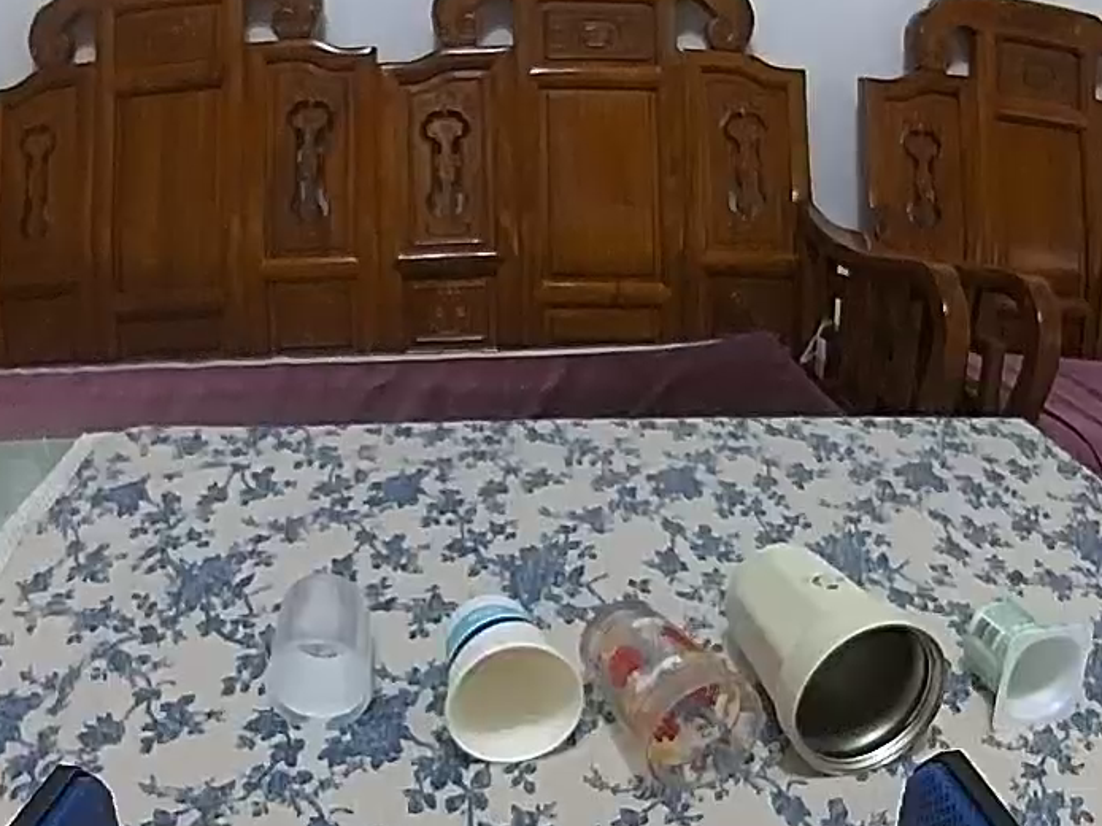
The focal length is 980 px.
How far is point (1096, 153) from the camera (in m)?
1.495
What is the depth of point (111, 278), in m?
1.524
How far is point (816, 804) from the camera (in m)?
0.465
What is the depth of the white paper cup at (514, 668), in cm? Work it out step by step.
Physical size ≈ 8.5 cm
Endpoints: (512, 761), (516, 603)
Size in the image = sqrt((516 - 512)^2 + (761 - 603)^2) = 158 px
Depth = focal length * physical size / size in the image = 980 * 8.5 / 158 = 52.7 cm
